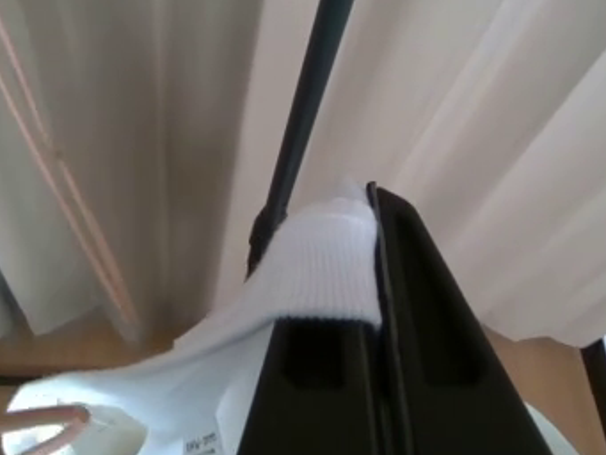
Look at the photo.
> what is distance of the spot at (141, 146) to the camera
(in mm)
773 mm
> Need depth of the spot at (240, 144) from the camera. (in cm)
74.6 cm
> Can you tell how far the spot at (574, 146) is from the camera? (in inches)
29.4 in
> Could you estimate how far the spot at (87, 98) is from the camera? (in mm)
700 mm
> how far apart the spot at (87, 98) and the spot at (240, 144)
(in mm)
193 mm
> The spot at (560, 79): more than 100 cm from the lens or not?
no
